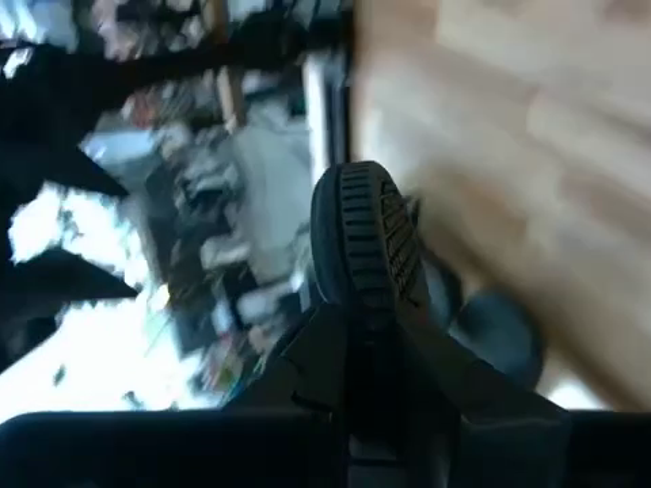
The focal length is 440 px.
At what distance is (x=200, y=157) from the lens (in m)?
4.78

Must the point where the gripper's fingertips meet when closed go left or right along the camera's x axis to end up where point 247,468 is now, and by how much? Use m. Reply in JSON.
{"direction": "left", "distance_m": 0.018}

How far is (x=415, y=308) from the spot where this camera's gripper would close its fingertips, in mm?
13

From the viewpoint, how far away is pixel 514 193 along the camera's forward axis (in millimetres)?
444

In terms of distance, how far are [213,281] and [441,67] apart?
445.1 centimetres

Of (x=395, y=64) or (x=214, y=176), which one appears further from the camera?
(x=214, y=176)

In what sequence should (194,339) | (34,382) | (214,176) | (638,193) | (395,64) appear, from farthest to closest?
1. (214,176)
2. (194,339)
3. (34,382)
4. (395,64)
5. (638,193)

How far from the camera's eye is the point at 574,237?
0.39 meters

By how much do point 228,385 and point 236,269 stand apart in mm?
1233

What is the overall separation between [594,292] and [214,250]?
15.199 feet

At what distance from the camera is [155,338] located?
13.928ft

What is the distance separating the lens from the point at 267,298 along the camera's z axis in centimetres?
447.7

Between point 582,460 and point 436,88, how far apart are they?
52.2 cm

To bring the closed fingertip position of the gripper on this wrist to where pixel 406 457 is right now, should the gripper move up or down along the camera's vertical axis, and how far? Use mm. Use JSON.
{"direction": "down", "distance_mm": 22}

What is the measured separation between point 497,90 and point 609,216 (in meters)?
0.16

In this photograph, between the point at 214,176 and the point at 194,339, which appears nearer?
the point at 194,339

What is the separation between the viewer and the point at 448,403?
62 mm

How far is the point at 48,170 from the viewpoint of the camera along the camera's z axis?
0.17m

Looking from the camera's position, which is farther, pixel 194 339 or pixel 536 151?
pixel 194 339

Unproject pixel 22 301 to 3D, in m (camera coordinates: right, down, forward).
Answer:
(-0.147, 0.028, 0.213)

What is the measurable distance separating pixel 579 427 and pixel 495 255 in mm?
503

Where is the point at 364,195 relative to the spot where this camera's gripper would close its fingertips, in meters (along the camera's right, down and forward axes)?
(-0.002, -0.033, 0.011)

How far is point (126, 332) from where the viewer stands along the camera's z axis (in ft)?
13.70

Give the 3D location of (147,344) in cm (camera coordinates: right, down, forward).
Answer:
(-170.6, 96.7, 421.6)

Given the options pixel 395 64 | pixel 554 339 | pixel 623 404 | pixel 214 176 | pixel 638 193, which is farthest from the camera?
pixel 214 176

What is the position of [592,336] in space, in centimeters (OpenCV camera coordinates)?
(25.4, 8.8, 41.0)

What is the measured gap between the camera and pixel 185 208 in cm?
473.3
